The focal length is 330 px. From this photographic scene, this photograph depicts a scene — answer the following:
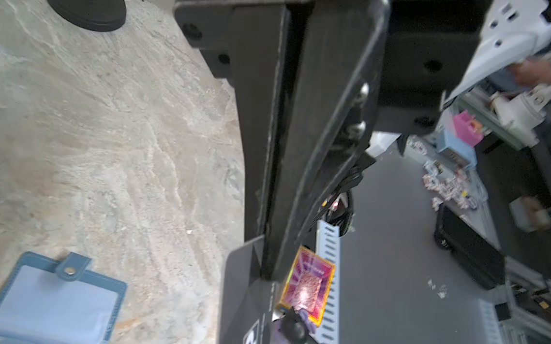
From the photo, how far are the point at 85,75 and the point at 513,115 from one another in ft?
4.32

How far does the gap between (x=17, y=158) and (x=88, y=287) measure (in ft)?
0.53

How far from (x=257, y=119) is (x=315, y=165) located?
0.074 feet

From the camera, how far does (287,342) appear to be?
1.243 ft

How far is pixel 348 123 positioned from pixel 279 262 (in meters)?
0.06

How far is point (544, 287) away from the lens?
0.77m

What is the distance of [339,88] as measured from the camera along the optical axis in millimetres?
98

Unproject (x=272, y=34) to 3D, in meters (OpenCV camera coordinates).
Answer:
(-0.002, -0.039, 0.105)

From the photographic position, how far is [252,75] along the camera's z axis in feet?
0.35

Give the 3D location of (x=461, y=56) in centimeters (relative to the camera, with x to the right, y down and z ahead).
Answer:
(6.1, -3.5, 12.0)

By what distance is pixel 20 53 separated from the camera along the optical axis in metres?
0.41

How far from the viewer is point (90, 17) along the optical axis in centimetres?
49.0

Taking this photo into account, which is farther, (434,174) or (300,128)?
(434,174)

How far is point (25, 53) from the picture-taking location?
416 mm

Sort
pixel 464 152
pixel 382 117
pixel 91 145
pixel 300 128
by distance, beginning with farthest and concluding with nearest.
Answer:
pixel 464 152 → pixel 91 145 → pixel 382 117 → pixel 300 128

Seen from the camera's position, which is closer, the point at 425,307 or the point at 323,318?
the point at 323,318

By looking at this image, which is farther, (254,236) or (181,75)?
(181,75)

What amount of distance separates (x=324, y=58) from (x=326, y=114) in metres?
0.01

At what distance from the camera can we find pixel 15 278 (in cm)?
27.6

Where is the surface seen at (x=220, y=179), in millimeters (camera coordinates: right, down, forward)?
(-84, 13, 478)

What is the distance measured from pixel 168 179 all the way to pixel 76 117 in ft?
0.45

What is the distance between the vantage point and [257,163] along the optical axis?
10.4cm

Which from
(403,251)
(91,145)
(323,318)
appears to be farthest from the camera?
(403,251)
